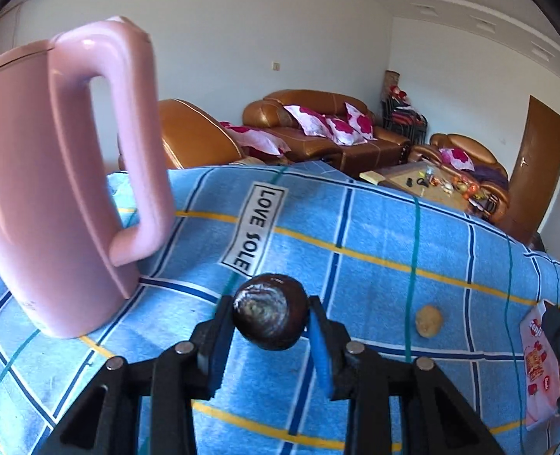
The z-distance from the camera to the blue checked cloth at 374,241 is 21.2cm.
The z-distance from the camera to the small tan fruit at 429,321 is 15.5cm.
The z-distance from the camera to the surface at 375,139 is 264.6cm.
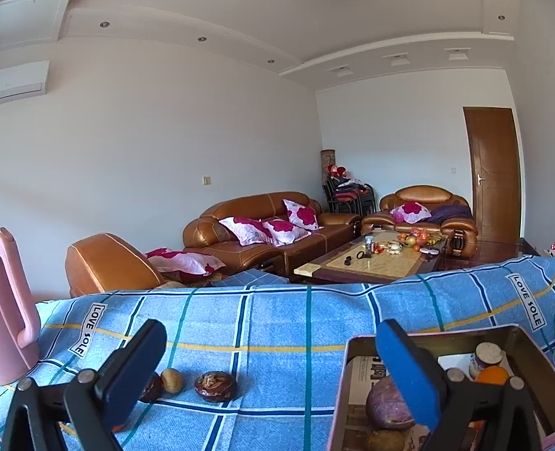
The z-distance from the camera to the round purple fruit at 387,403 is 13.4cm.
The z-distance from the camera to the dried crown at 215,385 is 19.8cm.
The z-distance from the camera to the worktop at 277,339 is 25.8cm.
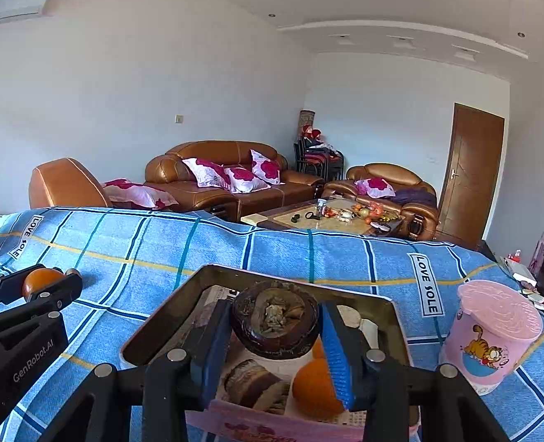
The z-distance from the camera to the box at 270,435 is 10.9cm.
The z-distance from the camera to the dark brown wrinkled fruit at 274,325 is 9.9cm.
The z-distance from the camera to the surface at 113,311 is 22.5cm.
